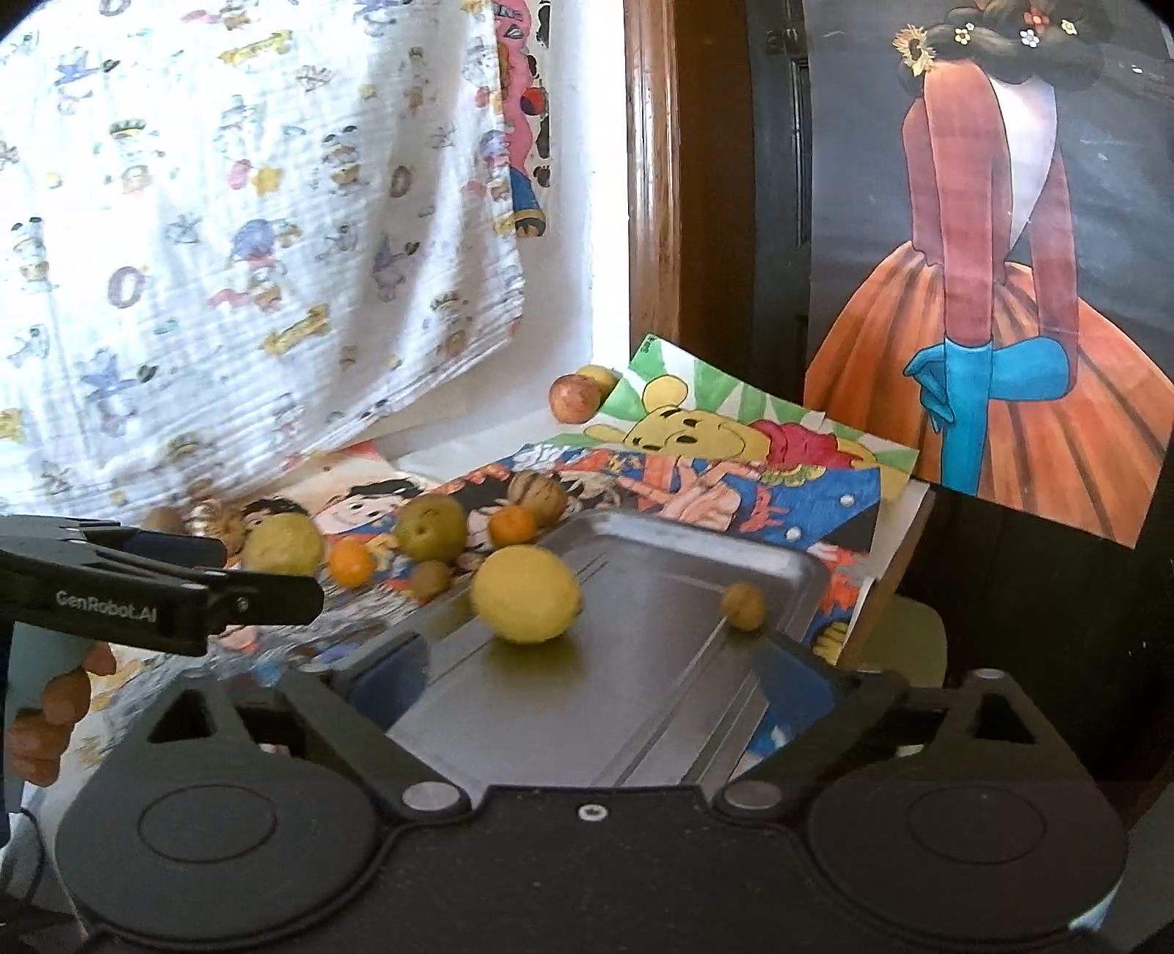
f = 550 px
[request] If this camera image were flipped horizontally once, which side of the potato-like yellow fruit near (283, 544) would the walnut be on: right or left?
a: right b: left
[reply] b
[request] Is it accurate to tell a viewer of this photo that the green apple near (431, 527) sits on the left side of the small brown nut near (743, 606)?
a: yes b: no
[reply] a
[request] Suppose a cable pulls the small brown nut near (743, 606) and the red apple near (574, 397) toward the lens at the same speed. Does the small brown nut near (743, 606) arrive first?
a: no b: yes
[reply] b
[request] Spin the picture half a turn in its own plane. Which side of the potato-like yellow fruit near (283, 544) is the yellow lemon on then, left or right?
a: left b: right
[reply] a
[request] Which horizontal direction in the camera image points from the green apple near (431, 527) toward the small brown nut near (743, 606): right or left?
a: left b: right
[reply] b
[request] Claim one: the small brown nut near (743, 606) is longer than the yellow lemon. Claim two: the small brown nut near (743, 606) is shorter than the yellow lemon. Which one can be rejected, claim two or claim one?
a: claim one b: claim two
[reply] a
